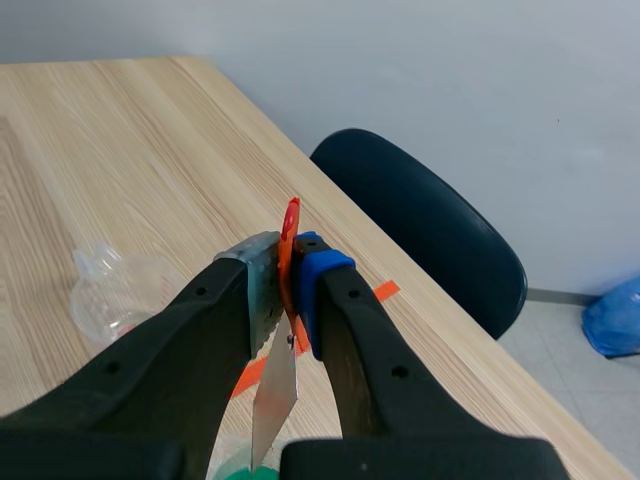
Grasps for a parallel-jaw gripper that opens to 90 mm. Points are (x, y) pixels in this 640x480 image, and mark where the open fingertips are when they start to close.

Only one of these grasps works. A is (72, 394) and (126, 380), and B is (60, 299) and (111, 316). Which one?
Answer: B

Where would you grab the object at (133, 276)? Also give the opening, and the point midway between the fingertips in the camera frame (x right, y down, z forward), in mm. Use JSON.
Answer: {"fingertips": [[60, 316], [108, 304]], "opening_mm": 39, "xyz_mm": [-218, 66, 350]}

